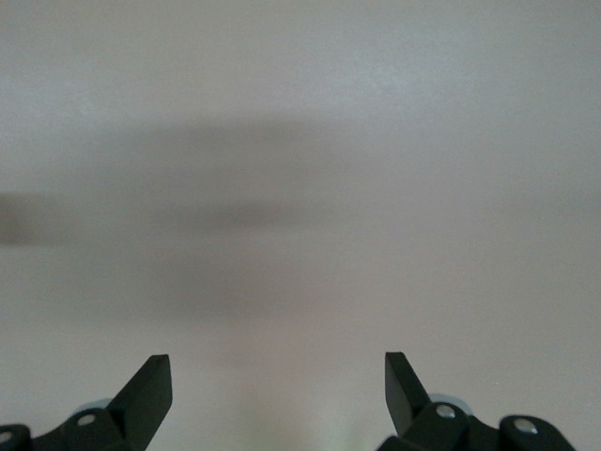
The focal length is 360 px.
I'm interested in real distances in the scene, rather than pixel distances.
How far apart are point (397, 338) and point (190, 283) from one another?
32.9 cm

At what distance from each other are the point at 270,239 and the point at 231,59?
0.239 meters

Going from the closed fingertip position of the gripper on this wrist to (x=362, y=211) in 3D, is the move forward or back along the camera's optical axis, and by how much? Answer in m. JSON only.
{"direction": "forward", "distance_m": 0.337}

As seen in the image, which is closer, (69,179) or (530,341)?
(69,179)

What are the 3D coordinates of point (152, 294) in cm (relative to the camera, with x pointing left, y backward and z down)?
(22.9, -55.3, 10.3)

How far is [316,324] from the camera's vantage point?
56.0 cm

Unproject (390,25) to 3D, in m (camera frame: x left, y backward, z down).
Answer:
(-0.104, -0.429, -0.239)

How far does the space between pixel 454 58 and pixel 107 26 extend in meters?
0.425

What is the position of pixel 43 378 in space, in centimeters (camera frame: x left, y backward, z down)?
(43.9, -60.9, 25.6)

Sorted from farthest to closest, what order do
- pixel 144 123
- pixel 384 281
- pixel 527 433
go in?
pixel 384 281, pixel 144 123, pixel 527 433

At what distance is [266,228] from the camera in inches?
20.20

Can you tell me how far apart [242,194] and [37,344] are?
17.05 inches

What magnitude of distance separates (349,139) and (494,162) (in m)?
0.193

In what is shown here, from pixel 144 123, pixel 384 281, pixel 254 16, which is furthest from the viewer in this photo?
pixel 384 281

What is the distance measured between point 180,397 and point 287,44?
1.879 ft

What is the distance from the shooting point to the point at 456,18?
16.67 inches

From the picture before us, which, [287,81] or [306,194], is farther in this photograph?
[306,194]

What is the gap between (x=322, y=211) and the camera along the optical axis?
0.503 metres

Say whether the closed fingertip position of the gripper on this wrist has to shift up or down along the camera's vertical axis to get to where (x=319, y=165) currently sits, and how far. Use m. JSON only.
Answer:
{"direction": "up", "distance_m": 0.141}

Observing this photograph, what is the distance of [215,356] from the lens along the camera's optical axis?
585mm

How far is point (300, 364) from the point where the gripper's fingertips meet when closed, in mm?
449

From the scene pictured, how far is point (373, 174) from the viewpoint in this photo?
0.484 metres

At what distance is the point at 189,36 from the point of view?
0.439 m

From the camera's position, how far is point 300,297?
546 millimetres

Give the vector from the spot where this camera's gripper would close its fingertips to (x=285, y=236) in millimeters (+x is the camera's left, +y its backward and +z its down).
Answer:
(14, -352, -47)

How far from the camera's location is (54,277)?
1.802 feet

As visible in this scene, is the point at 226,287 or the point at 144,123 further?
the point at 226,287
